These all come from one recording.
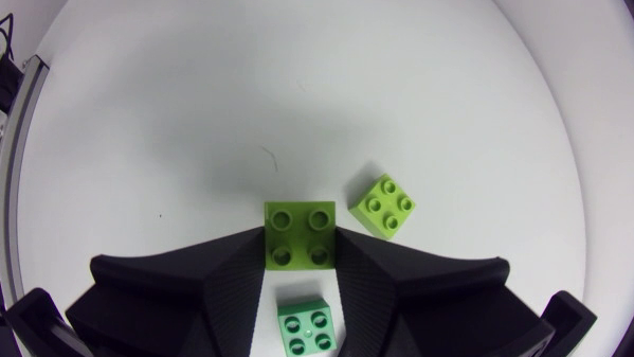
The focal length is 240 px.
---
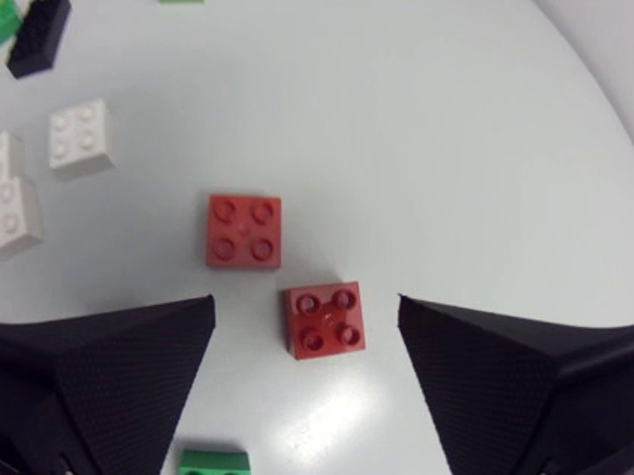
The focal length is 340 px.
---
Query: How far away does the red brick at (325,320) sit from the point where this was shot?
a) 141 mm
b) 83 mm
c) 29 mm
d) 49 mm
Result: a
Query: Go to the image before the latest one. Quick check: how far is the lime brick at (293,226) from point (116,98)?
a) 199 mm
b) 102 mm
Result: a
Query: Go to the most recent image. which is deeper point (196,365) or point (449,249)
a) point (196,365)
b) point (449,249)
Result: b
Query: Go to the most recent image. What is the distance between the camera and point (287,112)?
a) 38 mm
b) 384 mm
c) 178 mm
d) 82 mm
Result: c
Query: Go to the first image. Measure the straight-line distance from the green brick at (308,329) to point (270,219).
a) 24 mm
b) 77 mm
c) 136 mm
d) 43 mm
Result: b
